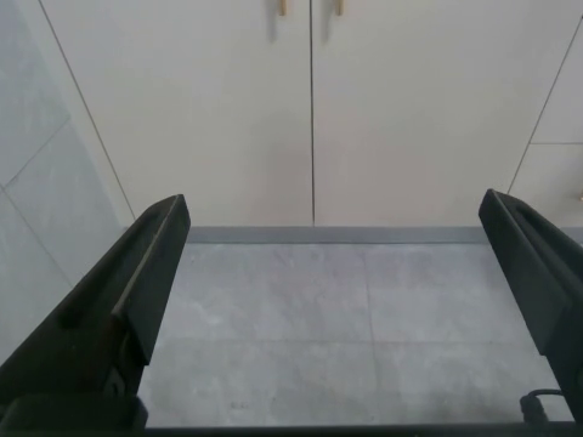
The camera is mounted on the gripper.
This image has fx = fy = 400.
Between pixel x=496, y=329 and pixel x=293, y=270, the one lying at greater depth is pixel x=293, y=270.
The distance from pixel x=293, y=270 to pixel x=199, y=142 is 38.4 centimeters.
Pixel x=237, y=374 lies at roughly 75.9 centimeters from the camera.
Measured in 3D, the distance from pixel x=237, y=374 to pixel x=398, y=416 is 31.0 centimeters.
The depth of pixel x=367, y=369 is 75.8 centimeters.
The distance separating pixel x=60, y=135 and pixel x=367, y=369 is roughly 70.5 centimeters.
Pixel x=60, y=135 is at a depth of 69.1 centimeters.
